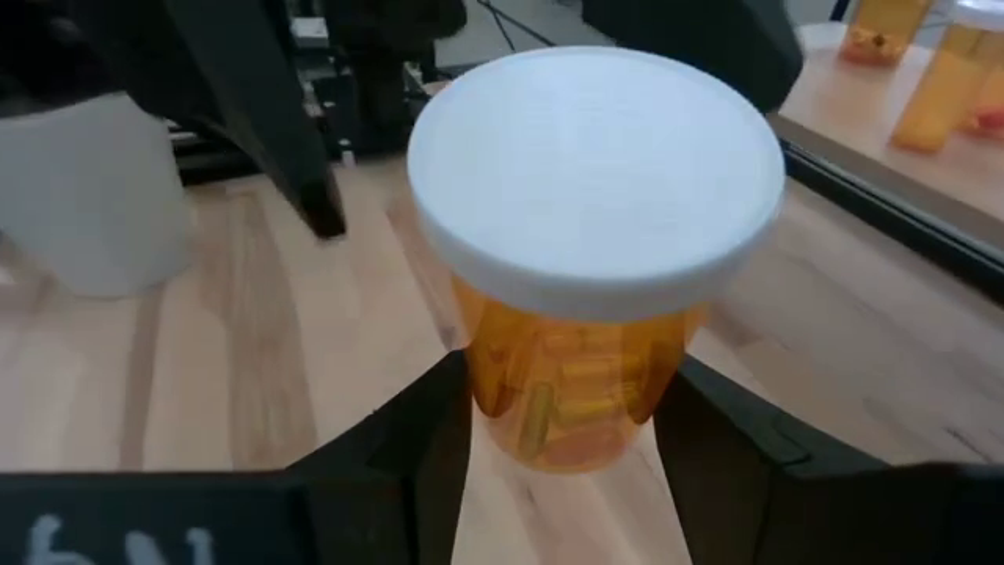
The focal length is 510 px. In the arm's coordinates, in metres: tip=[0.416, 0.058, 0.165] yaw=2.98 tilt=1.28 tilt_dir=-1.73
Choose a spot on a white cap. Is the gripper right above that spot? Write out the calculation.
White cap: at (598, 164)
Spot straight below the gripper: (554, 369)
Error right in the picture ≈ 0.002 m
Error up in the picture ≈ -0.018 m (measured parallel to the ground, though from here the point appears above the landing spot)
Picture right, in the arm's axes = (cos(yaw), sin(yaw)) = (cos(2.98), sin(2.98)) = (-0.987, 0.161)
Picture up, in the arm's axes = (-sin(yaw), cos(yaw)) = (-0.161, -0.987)
Move = error right * picture right + error up * picture up = 0.002 * (-0.987, 0.161) + (-0.018) * (-0.161, -0.987) = (0.001, 0.018) m
Target = tip + move = (0.416, 0.058) + (0.001, 0.018) = (0.417, 0.076) m
Distance to move = sqrt(0.001^2 + 0.018^2) = 0.018 m
Lined up (within 0.02 m)? 0.018 < 0.02, so yes
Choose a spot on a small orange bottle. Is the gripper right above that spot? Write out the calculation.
Small orange bottle: at (967, 57)
Spot straight below the gripper: (554, 369)
Error right in the picture ≈ 0.193 m
Error up in the picture ≈ 0.160 m
Picture right, in the arm's axes = (cos(yaw), sin(yaw)) = (cos(2.98), sin(2.98)) = (-0.987, 0.161)
Picture up, in the arm's axes = (-sin(yaw), cos(yaw)) = (-0.161, -0.987)
Move = error right * picture right + error up * picture up = 0.193 * (-0.987, 0.161) + 0.160 * (-0.161, -0.987) = (-0.216, -0.127) m
Target = tip + move = (0.416, 0.058) + (-0.216, -0.127) = (0.200, -0.069) m
Distance to move = sqrt((-0.216)^2 + (-0.127)^2) = 0.251 m
Lined up (within 0.02 m)? 0.251 >= 0.02, so no
